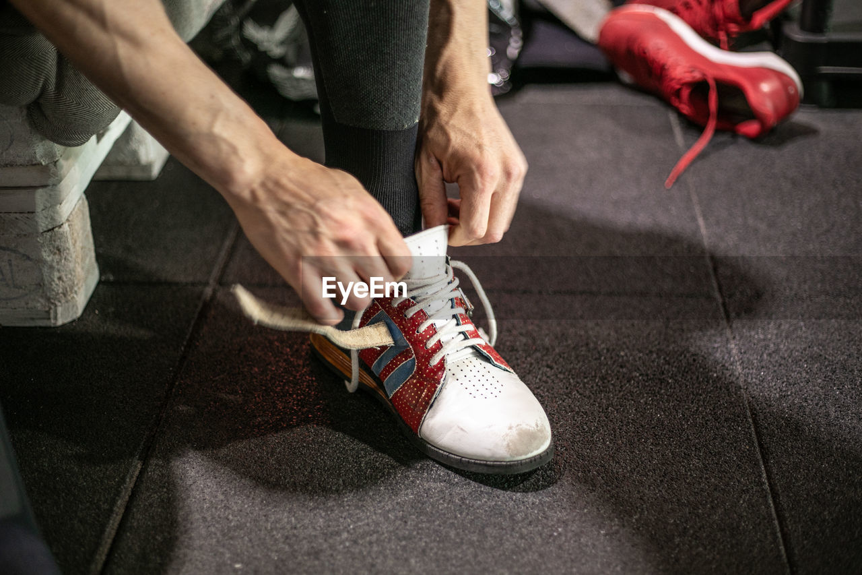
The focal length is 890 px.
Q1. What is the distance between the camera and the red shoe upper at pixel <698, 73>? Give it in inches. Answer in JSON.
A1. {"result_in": 45.0}

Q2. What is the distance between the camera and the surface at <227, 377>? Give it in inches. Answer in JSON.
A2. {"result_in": 30.8}

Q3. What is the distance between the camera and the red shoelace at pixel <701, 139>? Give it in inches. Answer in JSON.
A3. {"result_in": 44.8}

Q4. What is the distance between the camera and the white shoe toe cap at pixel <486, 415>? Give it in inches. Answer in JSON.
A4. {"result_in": 27.3}

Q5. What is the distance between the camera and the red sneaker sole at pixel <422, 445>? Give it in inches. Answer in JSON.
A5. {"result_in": 27.7}

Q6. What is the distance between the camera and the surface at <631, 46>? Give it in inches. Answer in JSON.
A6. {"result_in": 48.1}

